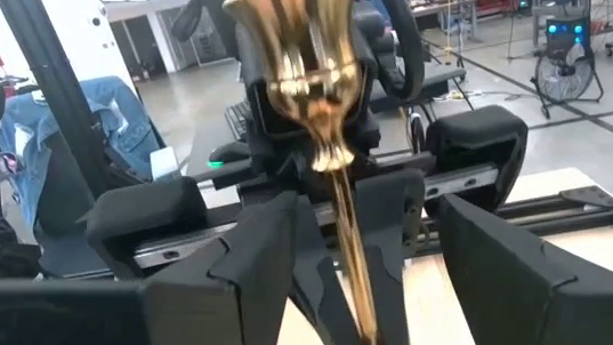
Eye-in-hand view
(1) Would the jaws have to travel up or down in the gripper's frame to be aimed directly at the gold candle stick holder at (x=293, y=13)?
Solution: up
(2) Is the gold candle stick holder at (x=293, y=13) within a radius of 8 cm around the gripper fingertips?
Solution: yep
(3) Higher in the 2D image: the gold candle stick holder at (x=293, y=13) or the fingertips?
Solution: the gold candle stick holder at (x=293, y=13)
